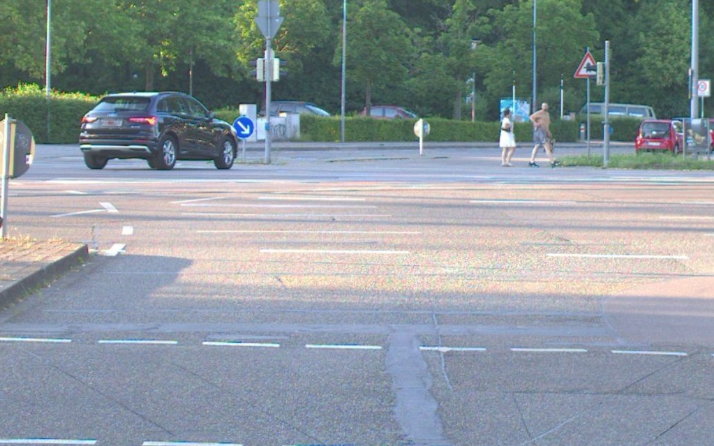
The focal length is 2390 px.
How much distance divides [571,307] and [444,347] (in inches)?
135

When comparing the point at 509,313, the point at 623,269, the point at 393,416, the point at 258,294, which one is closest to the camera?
the point at 393,416

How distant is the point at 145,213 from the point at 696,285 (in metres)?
10.3

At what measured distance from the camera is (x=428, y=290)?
20669 millimetres

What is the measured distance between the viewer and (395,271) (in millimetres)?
23020

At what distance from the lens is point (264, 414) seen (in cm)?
1272

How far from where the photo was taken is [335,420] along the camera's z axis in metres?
12.6

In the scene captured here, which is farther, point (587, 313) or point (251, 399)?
point (587, 313)

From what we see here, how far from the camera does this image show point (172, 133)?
157 feet

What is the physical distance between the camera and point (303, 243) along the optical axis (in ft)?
86.2

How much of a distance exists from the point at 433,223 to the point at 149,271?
7.91m

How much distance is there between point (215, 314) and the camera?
18.0 meters

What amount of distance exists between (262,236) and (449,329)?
33.1ft

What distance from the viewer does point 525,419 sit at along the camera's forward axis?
1275 centimetres

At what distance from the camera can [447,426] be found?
12.4 meters

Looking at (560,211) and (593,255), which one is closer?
(593,255)

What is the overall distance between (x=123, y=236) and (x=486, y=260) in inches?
187

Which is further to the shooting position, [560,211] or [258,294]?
[560,211]

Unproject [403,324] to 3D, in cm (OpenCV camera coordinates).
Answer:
(34, 74, 1748)

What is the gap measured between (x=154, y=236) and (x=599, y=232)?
5.38 m

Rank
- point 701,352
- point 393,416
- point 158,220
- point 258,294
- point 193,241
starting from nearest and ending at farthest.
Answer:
point 393,416 → point 701,352 → point 258,294 → point 193,241 → point 158,220

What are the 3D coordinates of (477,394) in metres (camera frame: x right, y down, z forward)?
(0.69, 0.98, 13.89)

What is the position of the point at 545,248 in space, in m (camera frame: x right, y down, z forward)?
(2.06, 0.27, 26.11)
